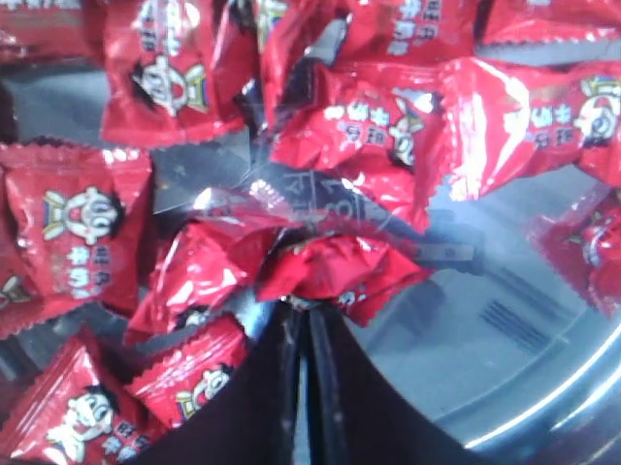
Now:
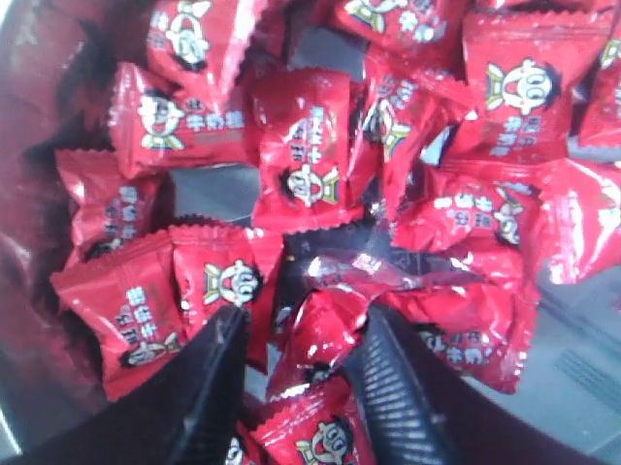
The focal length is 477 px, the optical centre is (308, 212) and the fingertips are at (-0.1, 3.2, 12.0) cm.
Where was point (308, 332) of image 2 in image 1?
[183, 270]
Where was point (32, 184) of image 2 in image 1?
out of view
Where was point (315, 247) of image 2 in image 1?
[193, 172]
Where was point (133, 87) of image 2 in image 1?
out of view
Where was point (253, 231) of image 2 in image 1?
[112, 152]
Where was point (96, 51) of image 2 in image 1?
out of view
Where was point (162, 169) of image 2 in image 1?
out of view
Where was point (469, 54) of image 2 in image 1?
out of view
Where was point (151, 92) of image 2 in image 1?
out of view
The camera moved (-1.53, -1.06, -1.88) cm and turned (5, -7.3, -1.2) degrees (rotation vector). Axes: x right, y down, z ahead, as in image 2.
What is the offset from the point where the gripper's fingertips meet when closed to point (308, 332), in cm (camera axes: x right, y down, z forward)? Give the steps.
In image 1: (183, 270)
Lens distortion: small
With the camera's turn undone = (183, 270) rotated by (-5, 7.3, 1.2) degrees = (243, 309)
Parallax in x = 243 - 308 = -65 px
Pixels from centre = 243 - 308 = -65 px
Depth = (focal length * move right - pixels from centre * move ahead) / parallax = (477 * (-1.53) - (-65) * (-1.88)) / (-65) = (-729.81 - 122.2) / (-65) = -852.01 / (-65) = 13.1 cm
Right of the camera = (x - centre x) * depth / focal length = (308 - 308) * 13.1 / 477 = 0.0 cm
Down from the camera = (y - centre y) * depth / focal length = (332 - 212) * 13.1 / 477 = 3.3 cm
Offset = (right, down, depth) - fingertips = (0.0, 3.3, 13.1) - (-0.1, 3.2, 12.0) = (0.1, 0.1, 1.1) cm
Between the fingers? maybe
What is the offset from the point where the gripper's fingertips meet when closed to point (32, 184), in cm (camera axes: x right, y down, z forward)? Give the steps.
In image 1: out of view, so can't triangulate
Estimated depth ≈ 12.6 cm
Right of the camera = (x - centre x) * depth / focal length = (32 - 308) * 12.6 / 477 = -7.3 cm
Down from the camera = (y - centre y) * depth / focal length = (184 - 212) * 12.6 / 477 = -0.7 cm
Offset = (right, down, depth) - fingertips = (-7.3, -0.7, 12.6) - (-0.1, 3.2, 12.0) = (-7.2, -3.9, 0.6) cm
Between the fingers? no
